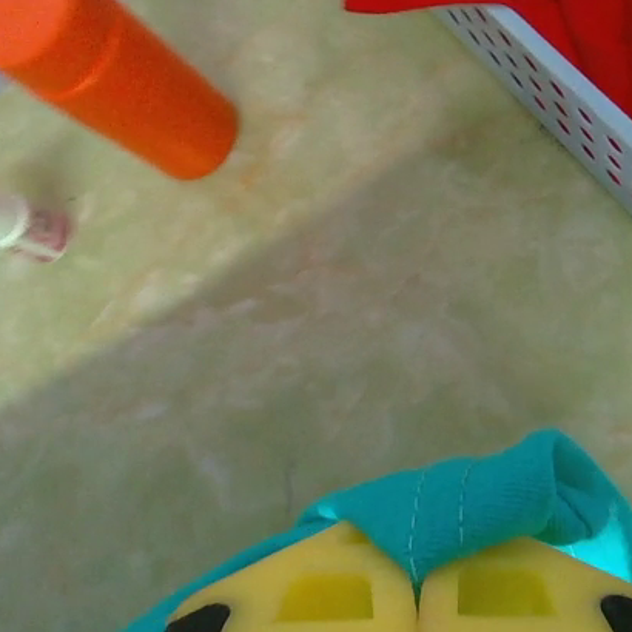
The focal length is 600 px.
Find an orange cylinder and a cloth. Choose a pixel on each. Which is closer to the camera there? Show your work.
Orange cylinder: at (48, 25), depth: about 21.2 cm
Cloth: at (438, 514), depth: about 7.9 cm
Depths: 7.9 < 21.2
Closer: cloth
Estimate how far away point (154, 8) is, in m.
0.35
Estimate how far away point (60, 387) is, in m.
0.31
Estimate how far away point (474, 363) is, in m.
0.25
